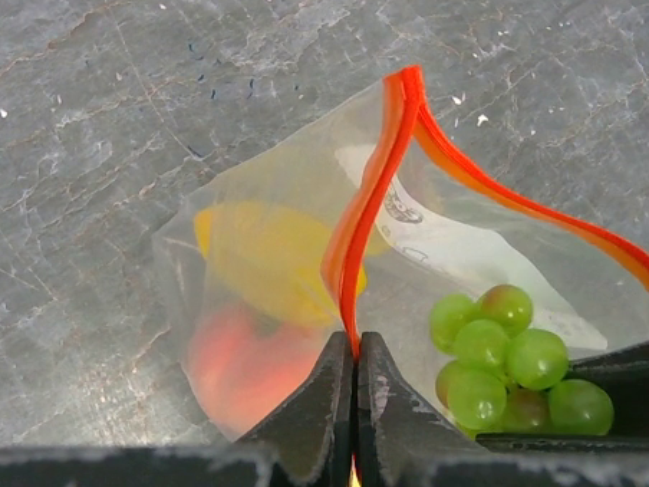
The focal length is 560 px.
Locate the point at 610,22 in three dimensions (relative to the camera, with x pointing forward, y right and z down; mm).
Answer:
(476, 249, -193)

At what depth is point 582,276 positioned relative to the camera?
17.27 inches

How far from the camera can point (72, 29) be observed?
378 mm

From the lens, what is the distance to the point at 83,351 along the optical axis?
0.36 metres

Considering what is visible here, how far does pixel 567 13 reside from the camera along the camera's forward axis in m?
0.47

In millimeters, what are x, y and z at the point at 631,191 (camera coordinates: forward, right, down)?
(461, 261, -44)

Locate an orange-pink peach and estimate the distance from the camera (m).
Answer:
(239, 355), 0.372 m

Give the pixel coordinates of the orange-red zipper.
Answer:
[381,168]

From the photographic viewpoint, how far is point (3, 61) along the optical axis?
36.6cm

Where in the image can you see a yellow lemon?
[263, 257]

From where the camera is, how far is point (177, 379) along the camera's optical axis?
0.36 m

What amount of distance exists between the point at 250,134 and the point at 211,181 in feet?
0.14

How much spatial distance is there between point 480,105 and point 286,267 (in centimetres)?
20.1

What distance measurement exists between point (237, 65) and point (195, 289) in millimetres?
157

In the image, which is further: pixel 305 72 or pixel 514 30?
pixel 514 30

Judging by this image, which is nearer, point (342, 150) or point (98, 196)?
point (98, 196)

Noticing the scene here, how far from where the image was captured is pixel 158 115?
383 millimetres

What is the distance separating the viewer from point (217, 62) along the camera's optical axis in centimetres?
39.6

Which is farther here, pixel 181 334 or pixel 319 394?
pixel 181 334

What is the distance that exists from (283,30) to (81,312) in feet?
0.77
